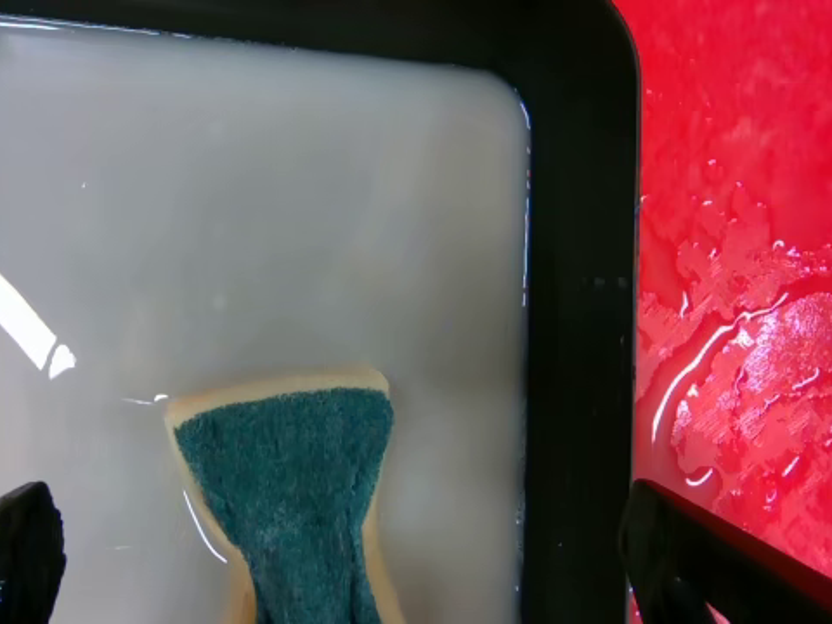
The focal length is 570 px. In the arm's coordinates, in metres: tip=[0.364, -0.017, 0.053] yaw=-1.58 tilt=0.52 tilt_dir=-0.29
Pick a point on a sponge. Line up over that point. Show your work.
Sponge: at (281, 439)
Going straight down, the gripper lands at: (312, 462)
Error right in the image ≈ -0.008 m
Error up in the image ≈ 0.005 m
Image right, in the arm's axes = (cos(yaw), sin(yaw)) = (cos(-1.58), sin(-1.58)) = (-0.009, -1.000)
Image up, in the arm's axes = (-sin(yaw), cos(yaw)) = (1.000, -0.009)
Move = error right × image right + error up × image up = -0.008 × (-0.009, -1.000) + 0.005 × (1.000, -0.009) = (0.005, 0.008) m
Target = tip + move = (0.364, -0.017) + (0.005, 0.008) = (0.369, -0.009) m
Length of the move = √(0.005² + 0.008²) = 0.009 m
Lined up to begin with (within 0.02 m)? 0.009 < 0.02, so yes
